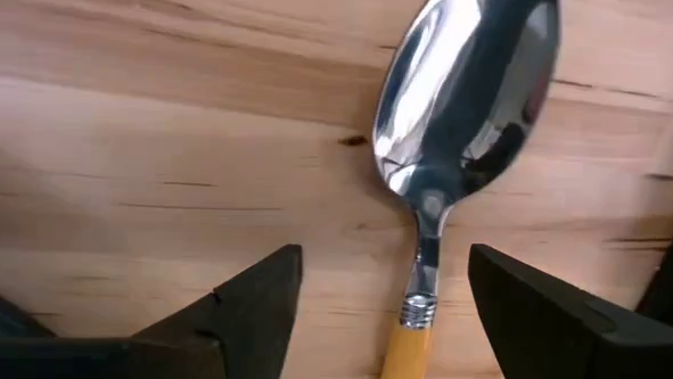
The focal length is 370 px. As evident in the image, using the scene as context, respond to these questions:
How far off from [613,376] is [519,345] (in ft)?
0.082

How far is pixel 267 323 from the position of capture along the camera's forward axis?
2.95 inches

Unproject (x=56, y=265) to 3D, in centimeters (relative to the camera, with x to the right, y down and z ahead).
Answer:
(-8.0, 2.2, 10.7)

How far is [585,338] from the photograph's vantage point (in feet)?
0.190

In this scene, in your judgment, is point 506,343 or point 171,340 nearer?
point 171,340

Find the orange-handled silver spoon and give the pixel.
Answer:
(460, 139)

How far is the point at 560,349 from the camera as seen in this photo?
2.50 inches

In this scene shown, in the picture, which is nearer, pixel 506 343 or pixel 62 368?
pixel 62 368

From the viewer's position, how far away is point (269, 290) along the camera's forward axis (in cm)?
7.7

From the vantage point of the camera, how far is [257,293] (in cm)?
7.3

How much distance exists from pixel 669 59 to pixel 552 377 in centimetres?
10.5

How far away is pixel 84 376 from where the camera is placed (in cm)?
3.5

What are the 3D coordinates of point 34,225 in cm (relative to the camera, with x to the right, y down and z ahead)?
(-8.1, 1.0, 10.2)

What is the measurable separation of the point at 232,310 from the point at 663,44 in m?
0.138

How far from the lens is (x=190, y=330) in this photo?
5.8 cm

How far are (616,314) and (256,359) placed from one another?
6.6cm

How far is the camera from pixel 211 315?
0.063 meters
